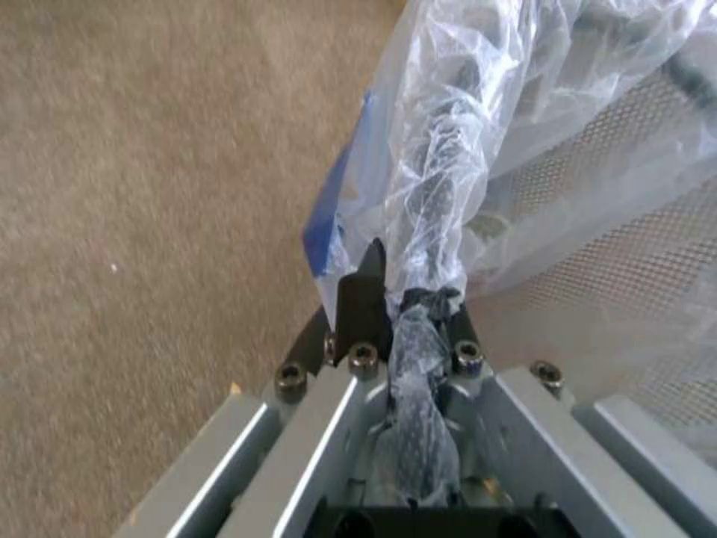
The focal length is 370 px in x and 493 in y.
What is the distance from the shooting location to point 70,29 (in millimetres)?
403

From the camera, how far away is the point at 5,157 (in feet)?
1.129

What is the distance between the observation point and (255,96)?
1.568 feet

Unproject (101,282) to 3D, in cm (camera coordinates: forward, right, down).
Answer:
(34.9, -25.2, 0.8)

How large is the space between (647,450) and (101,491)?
38.3 cm

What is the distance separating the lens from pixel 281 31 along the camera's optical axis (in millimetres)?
528

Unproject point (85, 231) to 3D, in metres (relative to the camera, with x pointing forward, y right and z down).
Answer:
(0.355, -0.272, -0.030)

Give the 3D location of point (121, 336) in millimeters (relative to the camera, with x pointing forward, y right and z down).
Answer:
(343, -228, 47)

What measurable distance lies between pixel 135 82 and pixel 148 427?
0.962ft

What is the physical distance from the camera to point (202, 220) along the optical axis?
405 mm

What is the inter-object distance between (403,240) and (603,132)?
13.9 centimetres

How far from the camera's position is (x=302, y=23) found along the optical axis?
54.8cm

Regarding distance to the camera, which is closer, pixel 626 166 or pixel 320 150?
pixel 626 166

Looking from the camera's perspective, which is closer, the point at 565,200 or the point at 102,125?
the point at 565,200

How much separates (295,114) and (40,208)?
0.291m

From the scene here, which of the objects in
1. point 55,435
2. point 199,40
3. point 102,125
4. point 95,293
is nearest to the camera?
point 55,435

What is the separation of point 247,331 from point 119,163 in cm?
19.3

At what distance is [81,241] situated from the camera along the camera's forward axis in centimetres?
35.1

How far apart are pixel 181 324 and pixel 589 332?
35.3 centimetres

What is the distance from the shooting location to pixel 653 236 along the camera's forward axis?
193mm

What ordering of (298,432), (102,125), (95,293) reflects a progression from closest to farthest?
1. (298,432)
2. (95,293)
3. (102,125)

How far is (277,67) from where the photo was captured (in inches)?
19.93
